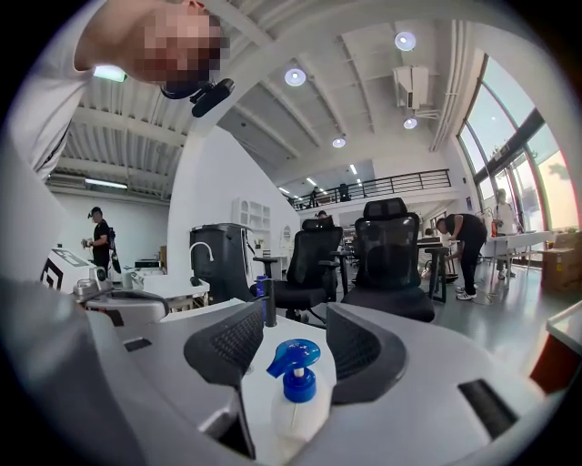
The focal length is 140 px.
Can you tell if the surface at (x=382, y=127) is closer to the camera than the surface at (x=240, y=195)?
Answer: nope
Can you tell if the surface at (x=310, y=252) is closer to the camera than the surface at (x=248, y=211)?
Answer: yep
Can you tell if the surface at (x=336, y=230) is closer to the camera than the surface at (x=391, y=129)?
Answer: yep
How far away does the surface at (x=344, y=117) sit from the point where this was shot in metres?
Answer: about 4.53 meters
